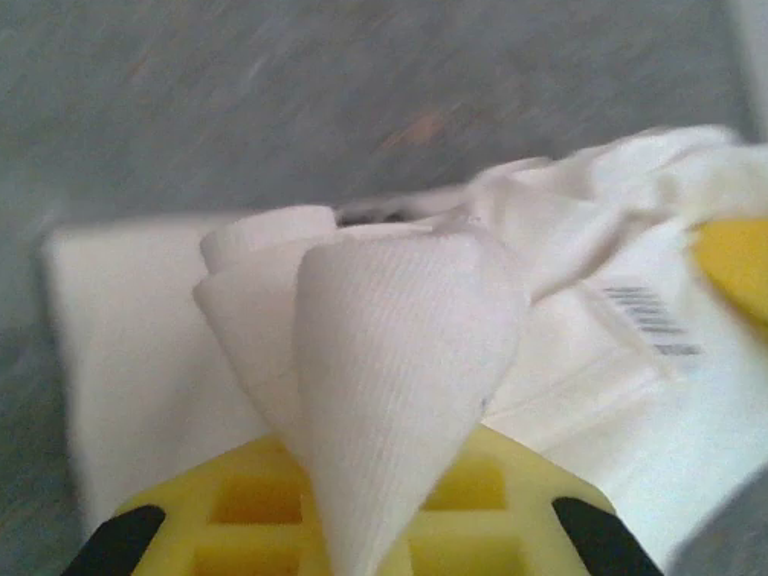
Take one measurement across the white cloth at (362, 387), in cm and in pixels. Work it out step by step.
Physical size: about 20.2 cm
Opposite edges: (70, 425), (750, 337)
Size in pixels = sqrt((750 - 70)^2 + (425 - 337)^2) = 686 px
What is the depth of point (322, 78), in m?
0.240
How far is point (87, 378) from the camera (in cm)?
16.5
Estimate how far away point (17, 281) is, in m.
0.160
